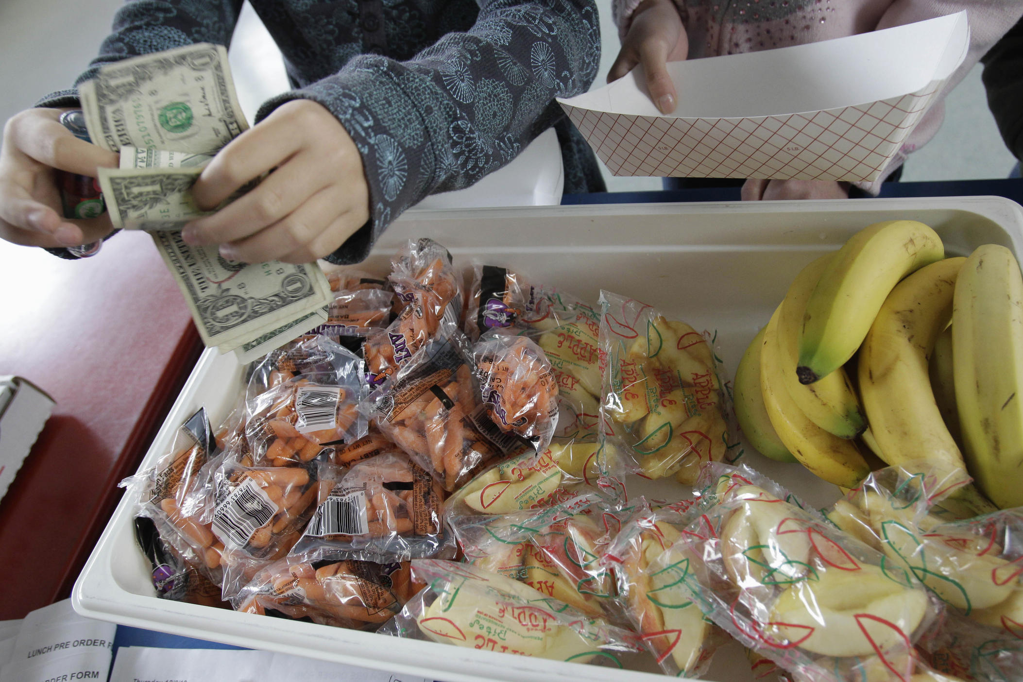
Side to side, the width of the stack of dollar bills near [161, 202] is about 8 cm.
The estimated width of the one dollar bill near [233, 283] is 7 cm.
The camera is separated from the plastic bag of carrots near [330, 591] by 41 cm.
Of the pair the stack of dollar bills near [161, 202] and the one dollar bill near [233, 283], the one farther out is the one dollar bill.
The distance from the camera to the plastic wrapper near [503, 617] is 35 cm.
